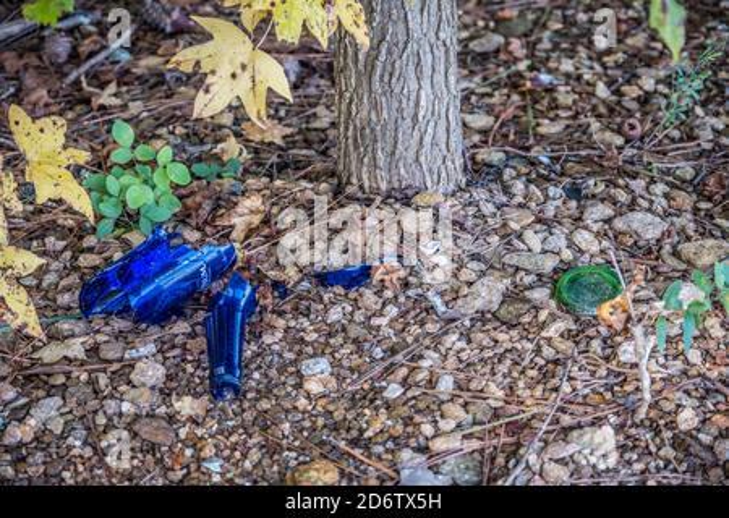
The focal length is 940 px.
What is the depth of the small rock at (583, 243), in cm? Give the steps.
Opposite edges: (574, 230), (599, 253)
Physical span ≈ 8.1 cm
Span in pixels = √((599 - 574)² + (253 - 230)²) = 34 px
Depth = focal length × physical span / span in pixels = 940 × 8.1 / 34 = 223.9 cm
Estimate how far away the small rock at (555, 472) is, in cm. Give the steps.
Opposite edges: (540, 472), (570, 472)
Physical span ≈ 5.6 cm
Span in pixels = 570 - 540 = 30 px
Depth = focal length × physical span / span in pixels = 940 × 5.6 / 30 = 175.5 cm
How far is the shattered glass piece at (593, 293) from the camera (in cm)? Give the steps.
Opposite edges: (555, 290), (622, 290)
Physical span ≈ 15.5 cm
Span in pixels = 622 - 555 = 67 px
Depth = focal length × physical span / span in pixels = 940 × 15.5 / 67 = 217.5 cm
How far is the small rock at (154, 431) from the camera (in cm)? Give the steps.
Opposite edges: (135, 422), (175, 438)
Physical span ≈ 8.8 cm
Span in pixels = √((175 - 135)² + (438 - 422)²) = 43 px
Depth = focal length × physical span / span in pixels = 940 × 8.8 / 43 = 192.4 cm
